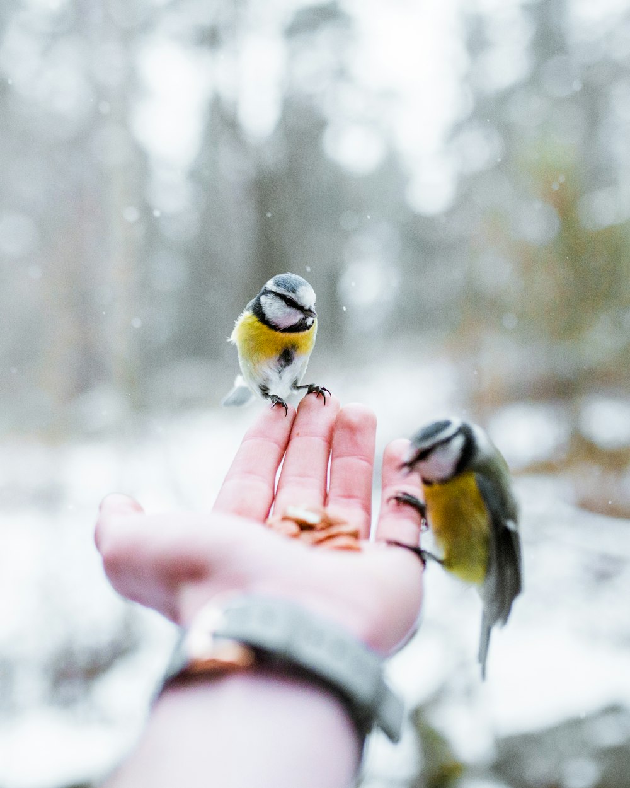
Now determine: the wristwatch at pixel x=290, y=650 or the blue tit at pixel x=469, y=515, which is farther from the camera?
The blue tit.

For this image, determine the depth of the spot at x=211, y=526. [inches]
11.6 in.

what is distance of the spot at x=324, y=442 to the camera
[inches]
15.6 in.

Under 22 in from the camera, the spot at x=126, y=534? Answer yes or no.
Yes.

How long would a straight line from the blue tit at pixel x=469, y=515 to the spot at x=211, y=526 be? [inches]
4.3 in.

How far is the spot at x=302, y=616 from me, looking through this camera? [inches]
10.6 in.

